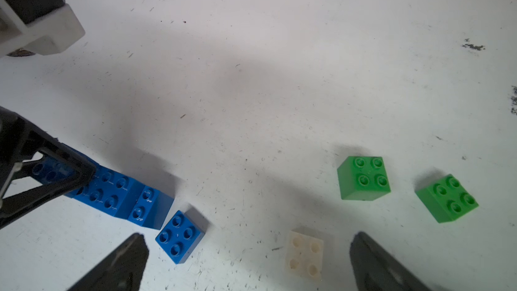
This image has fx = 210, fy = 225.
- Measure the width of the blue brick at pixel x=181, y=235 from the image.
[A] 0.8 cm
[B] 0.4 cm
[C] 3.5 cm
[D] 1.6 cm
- C
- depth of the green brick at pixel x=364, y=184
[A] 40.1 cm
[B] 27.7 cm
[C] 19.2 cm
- C
